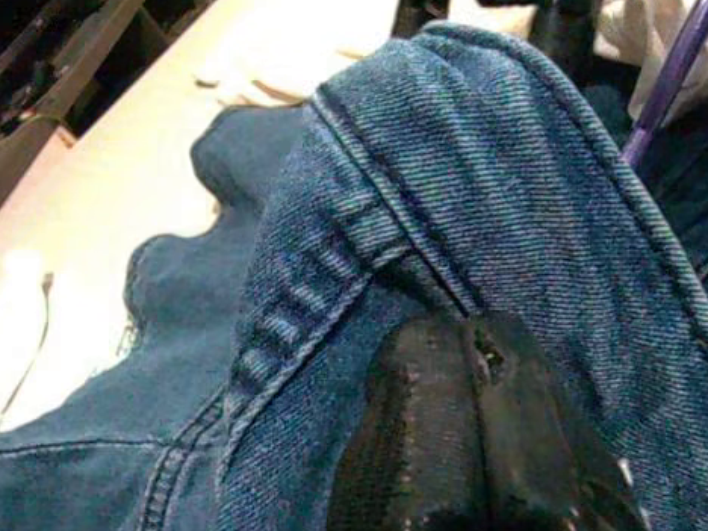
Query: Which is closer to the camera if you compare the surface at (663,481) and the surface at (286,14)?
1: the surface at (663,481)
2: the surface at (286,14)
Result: 1: the surface at (663,481)
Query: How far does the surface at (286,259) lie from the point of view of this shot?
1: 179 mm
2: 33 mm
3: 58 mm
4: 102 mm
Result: 4: 102 mm
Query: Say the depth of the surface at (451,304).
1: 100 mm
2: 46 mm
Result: 1: 100 mm
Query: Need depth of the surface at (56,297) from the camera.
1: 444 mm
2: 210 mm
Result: 1: 444 mm
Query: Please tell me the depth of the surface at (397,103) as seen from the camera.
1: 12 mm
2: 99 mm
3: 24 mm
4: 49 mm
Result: 2: 99 mm
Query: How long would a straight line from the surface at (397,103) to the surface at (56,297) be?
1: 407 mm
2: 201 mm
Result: 1: 407 mm
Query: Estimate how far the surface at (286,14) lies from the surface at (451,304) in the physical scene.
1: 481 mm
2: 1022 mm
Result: 1: 481 mm
